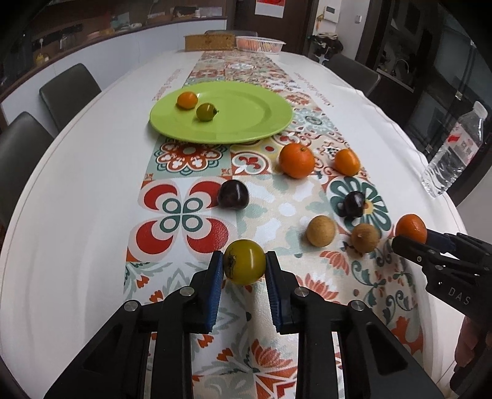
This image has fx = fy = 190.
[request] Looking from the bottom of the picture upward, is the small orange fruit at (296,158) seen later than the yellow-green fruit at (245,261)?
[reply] Yes
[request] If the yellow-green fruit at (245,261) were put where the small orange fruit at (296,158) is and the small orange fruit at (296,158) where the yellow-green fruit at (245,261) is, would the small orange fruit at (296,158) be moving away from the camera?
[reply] No
